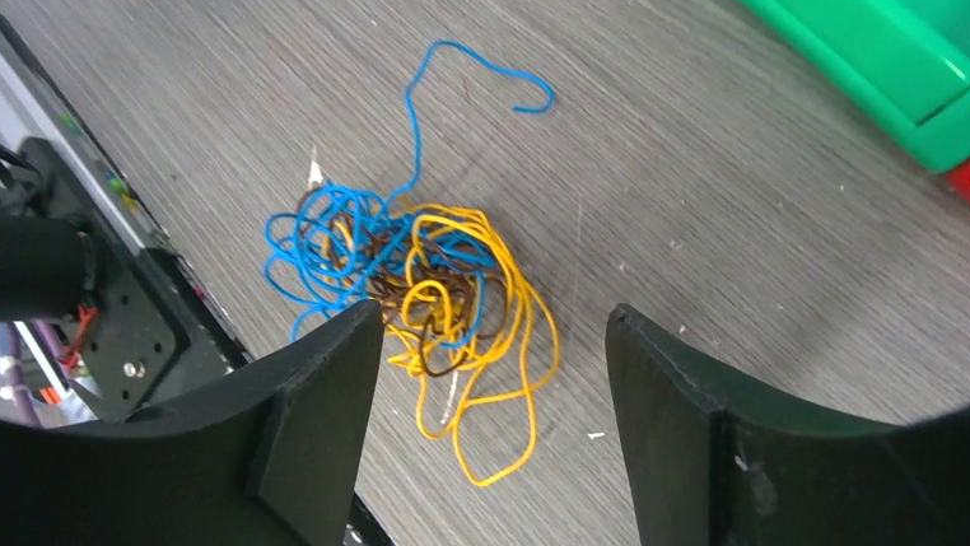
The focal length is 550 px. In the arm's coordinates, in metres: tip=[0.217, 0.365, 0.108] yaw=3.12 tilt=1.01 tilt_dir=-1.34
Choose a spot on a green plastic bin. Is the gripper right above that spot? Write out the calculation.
Green plastic bin: at (899, 36)
Going straight down, the gripper lands at: (574, 307)
Offset right in the image ≈ 0.110 m
Offset up in the image ≈ 0.079 m
Image right, in the arm's axes = (cos(yaw), sin(yaw)) = (cos(3.12), sin(3.12)) = (-1.000, 0.022)
Image up, in the arm's axes = (-sin(yaw), cos(yaw)) = (-0.022, -1.000)
Move = offset right × image right + offset up × image up = 0.110 × (-1.000, 0.022) + 0.079 × (-0.022, -1.000) = (-0.112, -0.077) m
Target = tip + move = (0.217, 0.365) + (-0.112, -0.077) = (0.105, 0.288) m
Distance to move = √((-0.112)² + (-0.077)²) = 0.136 m
Lined up (within 0.02 m)? 0.136 ≥ 0.02, so no
